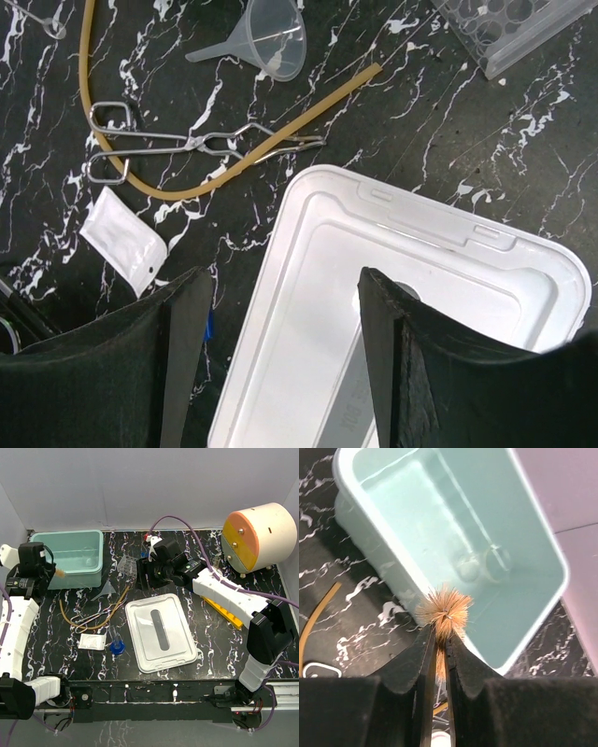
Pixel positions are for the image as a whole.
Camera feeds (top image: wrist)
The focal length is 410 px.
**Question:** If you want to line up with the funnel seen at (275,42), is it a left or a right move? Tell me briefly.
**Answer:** Left, I think.

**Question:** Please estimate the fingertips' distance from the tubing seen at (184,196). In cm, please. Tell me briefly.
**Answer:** Close to 23.3 cm.

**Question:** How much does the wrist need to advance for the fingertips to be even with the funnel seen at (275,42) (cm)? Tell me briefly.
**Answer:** 23.4 cm ahead.

